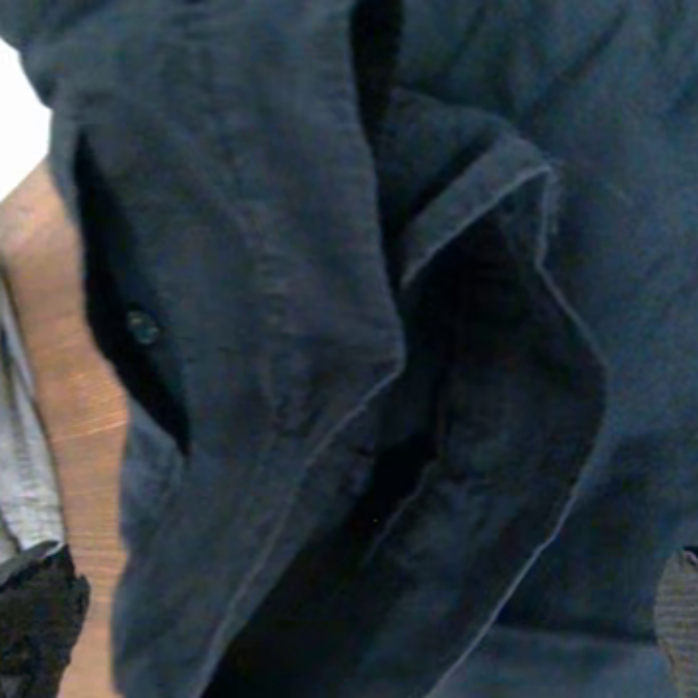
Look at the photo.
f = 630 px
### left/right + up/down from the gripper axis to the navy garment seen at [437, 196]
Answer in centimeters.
Right by 1.4 cm; up by 4.5 cm

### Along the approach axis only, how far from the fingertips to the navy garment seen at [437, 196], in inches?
2.4 in

